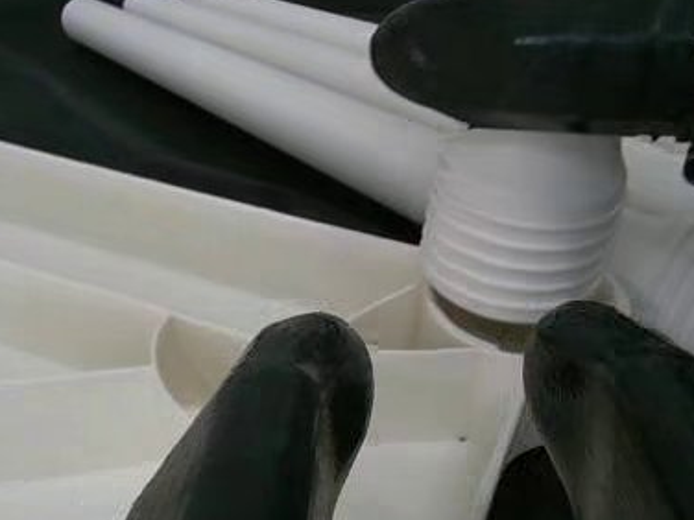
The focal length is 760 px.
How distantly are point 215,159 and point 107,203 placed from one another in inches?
2.59

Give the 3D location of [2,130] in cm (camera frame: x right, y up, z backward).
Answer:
(-13.2, 5.0, -29.7)

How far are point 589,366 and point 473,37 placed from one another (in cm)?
8.6

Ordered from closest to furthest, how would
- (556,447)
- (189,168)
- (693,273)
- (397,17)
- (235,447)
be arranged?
(235,447)
(556,447)
(397,17)
(693,273)
(189,168)

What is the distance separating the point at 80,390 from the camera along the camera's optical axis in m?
0.167

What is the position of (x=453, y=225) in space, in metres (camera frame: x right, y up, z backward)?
(0.025, 0.008, -0.176)

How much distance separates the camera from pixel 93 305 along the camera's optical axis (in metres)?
0.200

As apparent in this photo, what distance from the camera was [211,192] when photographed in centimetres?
27.5

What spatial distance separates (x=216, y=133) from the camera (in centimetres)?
32.2

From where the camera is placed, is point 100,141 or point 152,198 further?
point 100,141

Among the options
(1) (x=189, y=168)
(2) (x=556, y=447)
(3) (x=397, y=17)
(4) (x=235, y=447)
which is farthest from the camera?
(1) (x=189, y=168)

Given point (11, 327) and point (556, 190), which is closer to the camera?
point (556, 190)

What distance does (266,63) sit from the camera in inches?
13.59

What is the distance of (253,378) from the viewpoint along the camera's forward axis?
0.076 m

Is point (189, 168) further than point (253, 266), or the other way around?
point (189, 168)

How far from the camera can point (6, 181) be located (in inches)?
10.12

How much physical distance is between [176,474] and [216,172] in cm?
23.3

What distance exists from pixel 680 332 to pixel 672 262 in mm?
23

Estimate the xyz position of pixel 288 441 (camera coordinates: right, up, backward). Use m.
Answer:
(-0.005, -0.016, -0.066)

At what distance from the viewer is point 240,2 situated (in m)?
0.406

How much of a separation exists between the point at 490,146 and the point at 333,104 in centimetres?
13.1

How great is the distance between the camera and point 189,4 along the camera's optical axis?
40.1cm

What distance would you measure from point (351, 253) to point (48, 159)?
10.7 cm
